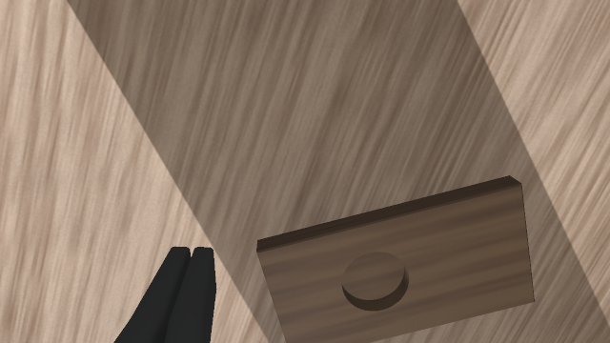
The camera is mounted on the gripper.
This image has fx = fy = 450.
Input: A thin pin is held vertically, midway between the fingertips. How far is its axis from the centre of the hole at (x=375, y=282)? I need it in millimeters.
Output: 55
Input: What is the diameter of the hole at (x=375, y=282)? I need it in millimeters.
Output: 22
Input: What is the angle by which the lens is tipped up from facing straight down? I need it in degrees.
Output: 18
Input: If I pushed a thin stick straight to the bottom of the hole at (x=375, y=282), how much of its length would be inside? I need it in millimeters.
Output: 6
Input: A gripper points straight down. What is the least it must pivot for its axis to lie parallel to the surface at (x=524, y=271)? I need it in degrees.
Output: 90
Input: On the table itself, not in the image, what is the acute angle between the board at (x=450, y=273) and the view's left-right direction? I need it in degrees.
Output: 14
